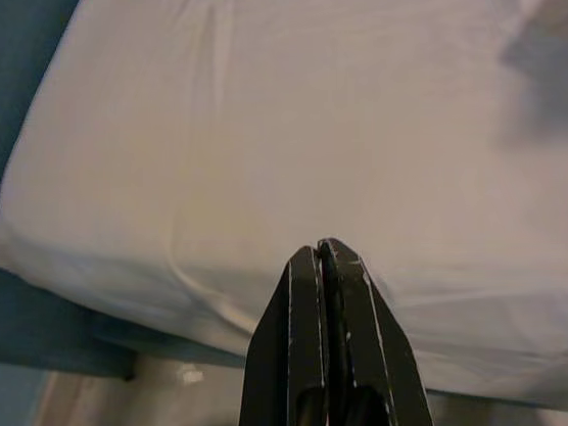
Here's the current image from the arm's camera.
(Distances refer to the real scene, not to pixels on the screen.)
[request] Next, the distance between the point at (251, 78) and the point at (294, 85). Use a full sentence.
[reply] From the point at (251, 78) to the point at (294, 85) it is 3.6 centimeters.
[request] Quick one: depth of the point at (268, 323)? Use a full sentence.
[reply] From where the picture was taken, the point at (268, 323) is about 8.0 centimeters away.
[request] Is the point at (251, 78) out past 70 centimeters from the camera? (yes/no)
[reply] no
